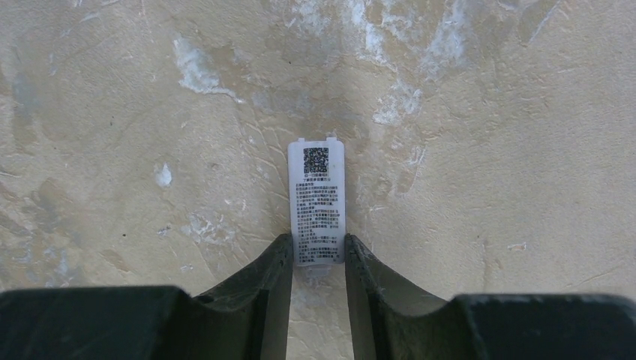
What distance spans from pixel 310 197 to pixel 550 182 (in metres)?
0.11

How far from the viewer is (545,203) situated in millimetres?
154

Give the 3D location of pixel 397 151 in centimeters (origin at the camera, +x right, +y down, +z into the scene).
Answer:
(3.2, -1.5, 14.3)

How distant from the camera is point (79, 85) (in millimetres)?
128

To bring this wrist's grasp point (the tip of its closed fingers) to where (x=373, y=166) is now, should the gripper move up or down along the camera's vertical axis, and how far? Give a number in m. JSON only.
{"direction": "up", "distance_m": 0.034}

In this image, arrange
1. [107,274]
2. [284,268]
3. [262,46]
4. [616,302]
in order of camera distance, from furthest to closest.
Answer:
[107,274]
[262,46]
[284,268]
[616,302]

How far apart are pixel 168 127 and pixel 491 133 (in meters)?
0.14

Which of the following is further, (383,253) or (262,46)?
(383,253)

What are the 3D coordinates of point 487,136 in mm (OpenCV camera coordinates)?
(72, -21, 143)

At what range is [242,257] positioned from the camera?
154 millimetres

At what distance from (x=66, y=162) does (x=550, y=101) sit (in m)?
0.21

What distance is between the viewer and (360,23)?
0.13 metres

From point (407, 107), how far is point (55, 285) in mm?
183

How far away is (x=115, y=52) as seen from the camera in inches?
4.92

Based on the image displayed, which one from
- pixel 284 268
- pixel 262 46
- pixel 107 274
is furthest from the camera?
pixel 107 274

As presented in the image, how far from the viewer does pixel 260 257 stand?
109 mm

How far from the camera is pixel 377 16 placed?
12.6 cm

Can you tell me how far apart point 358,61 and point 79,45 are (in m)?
0.11

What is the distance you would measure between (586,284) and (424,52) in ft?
0.49

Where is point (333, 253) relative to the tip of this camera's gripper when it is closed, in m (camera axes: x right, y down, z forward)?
(0.006, 0.005, 0.000)

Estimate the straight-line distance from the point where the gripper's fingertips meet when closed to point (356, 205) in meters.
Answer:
0.02

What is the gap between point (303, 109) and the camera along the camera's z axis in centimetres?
13.5

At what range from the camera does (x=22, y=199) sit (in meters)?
0.14

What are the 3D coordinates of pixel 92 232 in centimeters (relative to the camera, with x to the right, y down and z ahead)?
(-10.5, 2.2, 14.7)

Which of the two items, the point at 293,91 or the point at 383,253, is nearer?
the point at 293,91

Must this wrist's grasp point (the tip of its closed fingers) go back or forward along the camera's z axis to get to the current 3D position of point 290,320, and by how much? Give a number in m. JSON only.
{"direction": "forward", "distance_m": 0.019}
